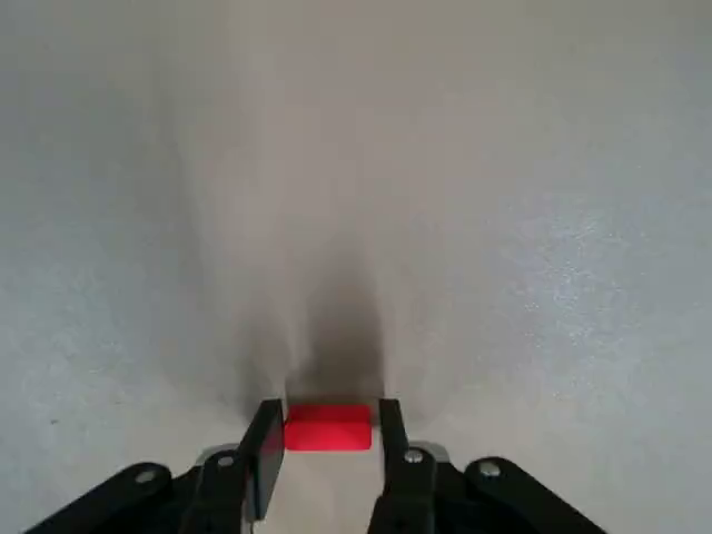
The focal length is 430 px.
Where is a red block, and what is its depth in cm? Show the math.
Position in the image: (315, 427)
Endpoints: (328, 405), (328, 450)
Size in the image = 450 − 405 = 45 px
Physical size ≈ 1.5 cm
Distance from the camera = focal length × physical size / size in the image = 430 × 1.5 / 45 = 14.3 cm
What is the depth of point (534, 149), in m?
0.145
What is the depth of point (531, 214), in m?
0.149
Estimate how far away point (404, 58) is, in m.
0.141
